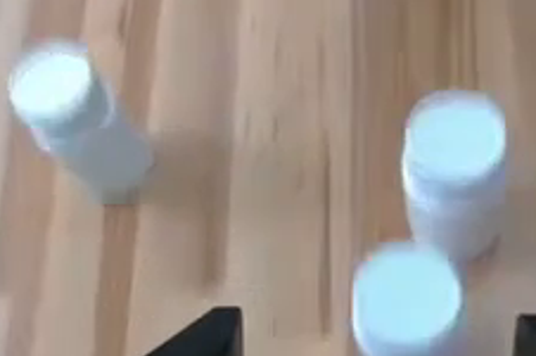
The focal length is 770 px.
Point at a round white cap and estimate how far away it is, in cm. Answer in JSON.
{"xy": [60, 103], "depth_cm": 30.6}
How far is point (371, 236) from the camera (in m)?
0.336
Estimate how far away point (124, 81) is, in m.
0.396
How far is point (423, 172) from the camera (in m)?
0.267
